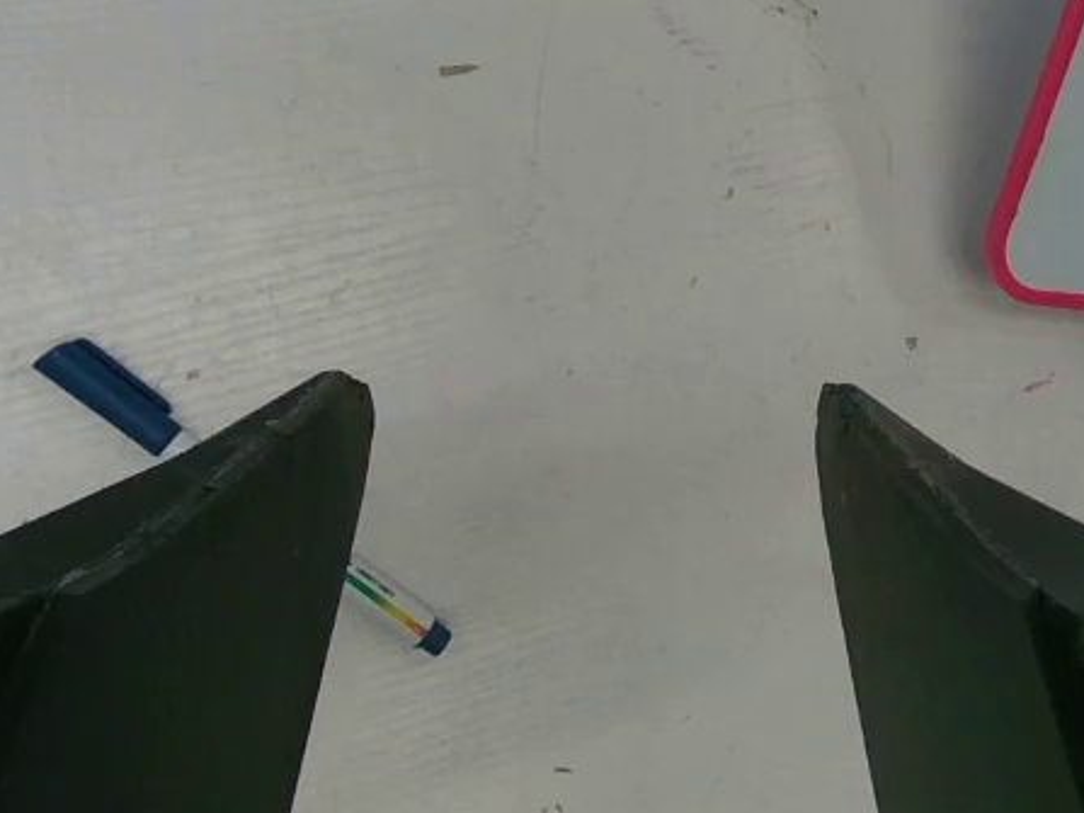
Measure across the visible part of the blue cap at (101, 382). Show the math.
Real span: about 4.0 cm
Edges: (54, 348), (173, 436)
Span in pixels = sqrt((173 - 54)^2 + (436 - 348)^2) = 148 px
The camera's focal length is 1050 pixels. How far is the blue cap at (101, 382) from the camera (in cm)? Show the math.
Depth = focal length * real span / span in pixels = 1050 * 4.0 / 148 = 28.4 cm
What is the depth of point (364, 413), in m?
0.15
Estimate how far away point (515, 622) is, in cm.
32.8
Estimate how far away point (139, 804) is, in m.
0.08
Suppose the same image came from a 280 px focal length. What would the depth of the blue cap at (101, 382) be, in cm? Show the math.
Depth = focal length * real span / span in pixels = 280 * 4.0 / 148 = 7.6 cm
